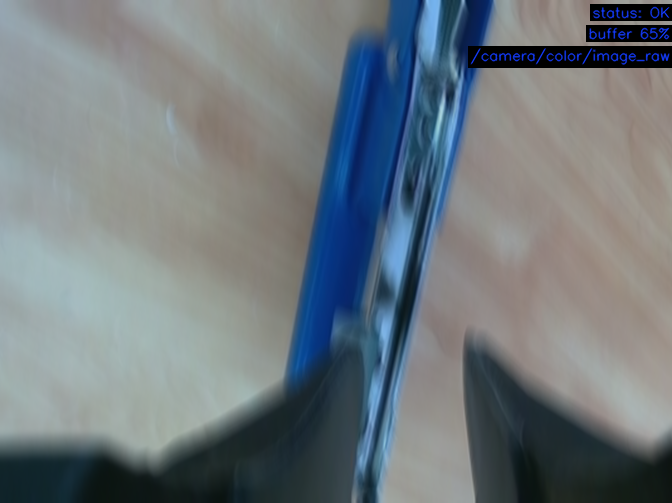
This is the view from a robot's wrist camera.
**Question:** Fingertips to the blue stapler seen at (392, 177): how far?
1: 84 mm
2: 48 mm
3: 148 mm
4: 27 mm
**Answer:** 2

